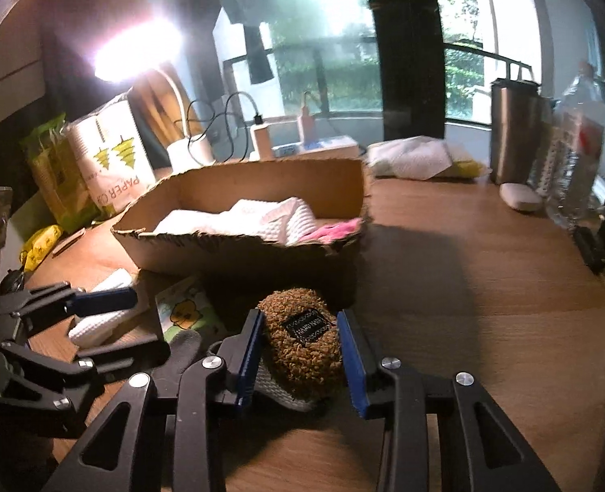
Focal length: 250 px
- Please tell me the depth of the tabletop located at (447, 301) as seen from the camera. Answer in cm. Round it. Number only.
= 17
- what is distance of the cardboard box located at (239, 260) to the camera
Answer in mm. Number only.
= 176
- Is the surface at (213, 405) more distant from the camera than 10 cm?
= nope
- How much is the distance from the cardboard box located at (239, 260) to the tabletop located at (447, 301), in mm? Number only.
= 162
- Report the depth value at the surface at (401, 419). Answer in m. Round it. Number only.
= 0.05
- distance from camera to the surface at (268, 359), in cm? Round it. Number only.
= 11
